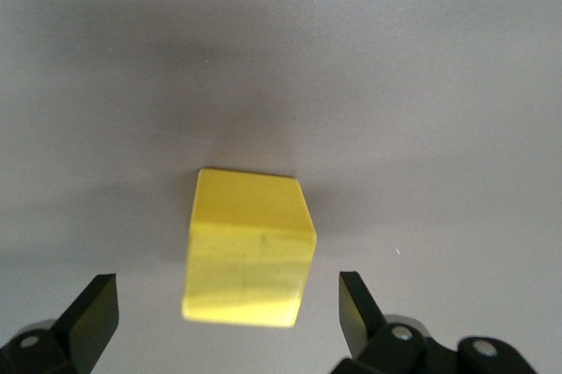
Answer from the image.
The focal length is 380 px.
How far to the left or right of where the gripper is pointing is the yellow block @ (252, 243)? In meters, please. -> Maybe 0.010 meters to the right.
